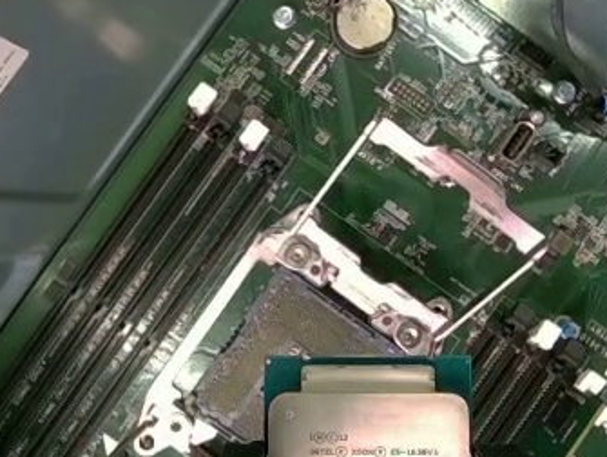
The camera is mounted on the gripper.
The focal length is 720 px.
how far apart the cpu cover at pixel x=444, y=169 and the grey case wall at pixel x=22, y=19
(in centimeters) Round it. ~15 cm
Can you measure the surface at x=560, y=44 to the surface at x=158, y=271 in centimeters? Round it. ~17 cm
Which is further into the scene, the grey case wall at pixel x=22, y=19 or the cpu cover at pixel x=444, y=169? The cpu cover
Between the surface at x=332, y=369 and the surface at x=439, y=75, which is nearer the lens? The surface at x=332, y=369
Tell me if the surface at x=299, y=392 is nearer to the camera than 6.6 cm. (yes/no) No
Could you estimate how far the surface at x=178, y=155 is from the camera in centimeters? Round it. ~24 cm
